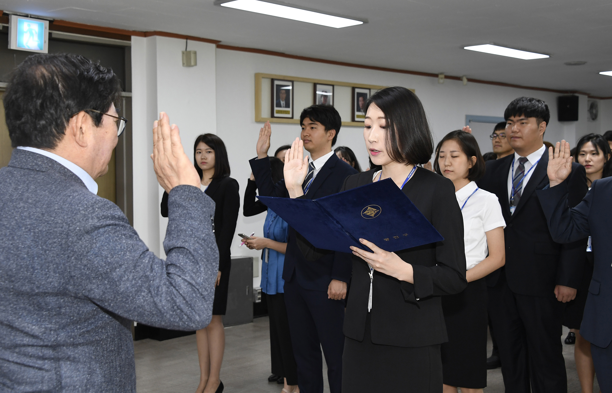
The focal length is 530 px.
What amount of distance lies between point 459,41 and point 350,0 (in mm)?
1970

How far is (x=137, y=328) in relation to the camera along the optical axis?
5086mm

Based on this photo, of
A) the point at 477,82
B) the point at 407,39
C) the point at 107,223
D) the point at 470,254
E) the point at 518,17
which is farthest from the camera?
the point at 477,82

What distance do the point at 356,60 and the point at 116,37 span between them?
116 inches

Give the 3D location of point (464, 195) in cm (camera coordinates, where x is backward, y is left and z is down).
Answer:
(-272, -81, 0)

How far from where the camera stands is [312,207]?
151cm

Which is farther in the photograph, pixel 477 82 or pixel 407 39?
pixel 477 82

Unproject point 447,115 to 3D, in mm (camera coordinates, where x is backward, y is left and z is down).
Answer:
(-8031, -2139, -1231)

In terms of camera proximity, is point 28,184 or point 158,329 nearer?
point 28,184

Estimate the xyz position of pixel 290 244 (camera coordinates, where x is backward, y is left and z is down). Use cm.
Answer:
(-301, 9, 28)

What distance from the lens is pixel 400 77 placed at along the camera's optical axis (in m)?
7.43

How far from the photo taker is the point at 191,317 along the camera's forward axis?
100 cm

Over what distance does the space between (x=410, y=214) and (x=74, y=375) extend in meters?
0.88

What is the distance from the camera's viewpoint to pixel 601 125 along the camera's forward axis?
10641 mm

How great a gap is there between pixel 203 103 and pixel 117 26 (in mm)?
1048

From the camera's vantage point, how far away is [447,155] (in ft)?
9.13

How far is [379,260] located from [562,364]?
1932 mm

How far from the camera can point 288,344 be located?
355 cm

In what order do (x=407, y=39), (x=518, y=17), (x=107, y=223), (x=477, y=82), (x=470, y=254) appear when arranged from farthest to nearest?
(x=477, y=82) > (x=407, y=39) > (x=518, y=17) > (x=470, y=254) > (x=107, y=223)

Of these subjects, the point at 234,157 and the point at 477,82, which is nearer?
the point at 234,157

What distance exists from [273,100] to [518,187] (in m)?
3.61

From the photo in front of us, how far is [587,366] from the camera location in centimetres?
315

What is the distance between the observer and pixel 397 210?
56.3 inches
